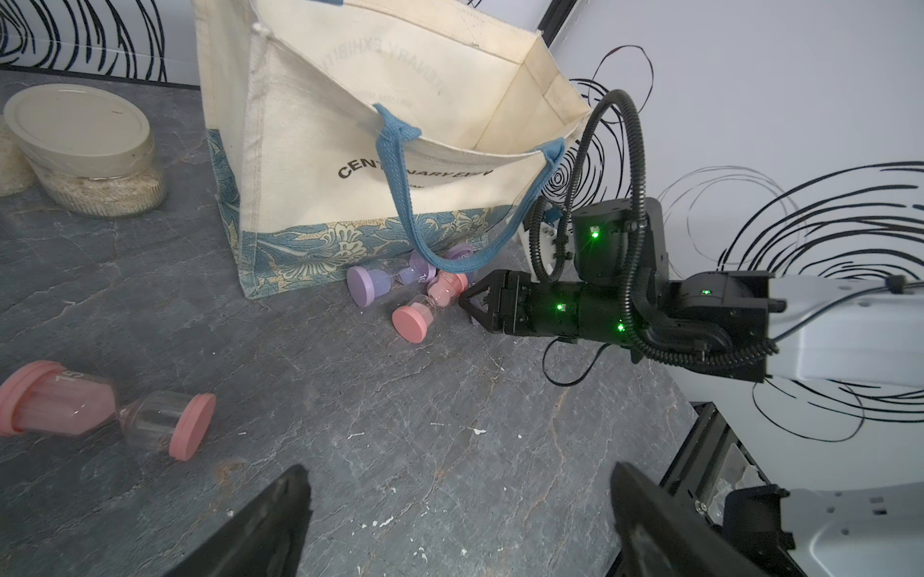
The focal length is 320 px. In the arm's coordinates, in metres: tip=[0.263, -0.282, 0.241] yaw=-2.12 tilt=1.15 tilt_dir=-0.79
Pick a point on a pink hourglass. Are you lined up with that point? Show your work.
Pink hourglass: pixel (108, 409)
Going straight down, the gripper lands at: (325, 514)
Error right in the picture ≈ -0.159 m
Error up in the picture ≈ 0.054 m
Picture right, in the arm's axes = (cos(yaw), sin(yaw)) = (cos(-2.12), sin(-2.12)) = (-0.522, -0.853)
Picture up, in the arm's axes = (-sin(yaw), cos(yaw)) = (0.853, -0.522)
Move = error right · picture right + error up · picture up = -0.159 · (-0.522, -0.853) + 0.054 · (0.853, -0.522) = (0.129, 0.107) m
Goal = tip + move = (0.263, -0.282) + (0.129, 0.107) = (0.392, -0.175) m
Distance to move = √(0.129² + 0.107²) = 0.168 m
Lined up (within 0.02 m)? 0.168 ≥ 0.02, so no
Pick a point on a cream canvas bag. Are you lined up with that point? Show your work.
Cream canvas bag: pixel (326, 175)
Going straight down, the gripper lands at: (325, 514)
Error right in the picture ≈ -0.070 m
Error up in the picture ≈ 0.212 m
Picture right, in the arm's axes = (cos(yaw), sin(yaw)) = (cos(-2.12), sin(-2.12)) = (-0.522, -0.853)
Picture up, in the arm's axes = (-sin(yaw), cos(yaw)) = (0.853, -0.522)
Move = error right · picture right + error up · picture up = -0.070 · (-0.522, -0.853) + 0.212 · (0.853, -0.522) = (0.217, -0.051) m
Goal = tip + move = (0.263, -0.282) + (0.217, -0.051) = (0.480, -0.333) m
Distance to move = √(0.217² + (-0.051)²) = 0.223 m
Lined up (within 0.02 m)? 0.223 ≥ 0.02, so no
